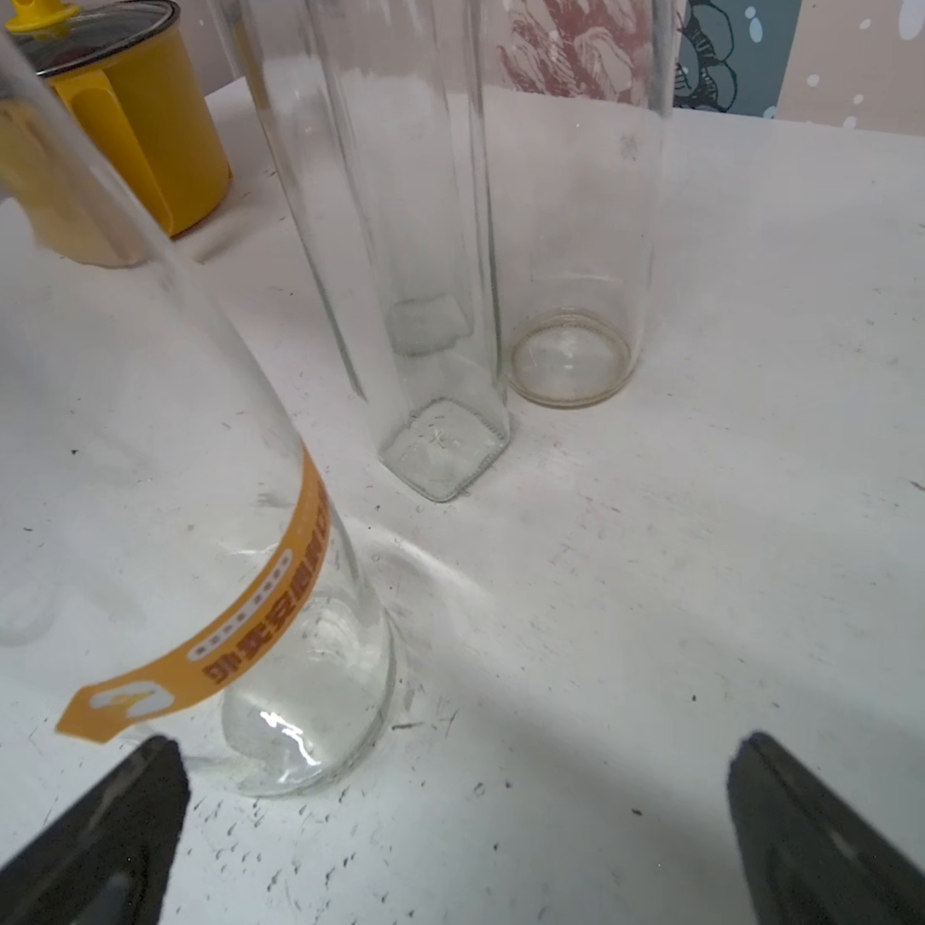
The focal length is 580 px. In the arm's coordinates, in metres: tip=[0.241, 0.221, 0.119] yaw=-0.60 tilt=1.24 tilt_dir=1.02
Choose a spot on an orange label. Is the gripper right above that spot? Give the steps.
Orange label: pixel (226, 650)
Where the gripper would land: (509, 887)
Gap right in the picture ~ -0.048 m
Gap up in the picture ~ 0.023 m
Picture right, in the arm's axes = (cos(yaw), sin(yaw)) = (cos(-0.60), sin(-0.60)) = (0.825, -0.565)
Picture up, in the arm's axes = (-sin(yaw), cos(yaw)) = (0.565, 0.825)
Move = gap right * picture right + gap up * picture up = -0.048 * (0.825, -0.565) + 0.023 * (0.565, 0.825) = (-0.027, 0.046) m
Target = tip + move = (0.241, 0.221) + (-0.027, 0.046) = (0.214, 0.267) m
Length of the move = sqrt((-0.027)**2 + 0.046**2) = 0.053 m
Lined up (within 0.02 m)? 0.053 >= 0.02, so no
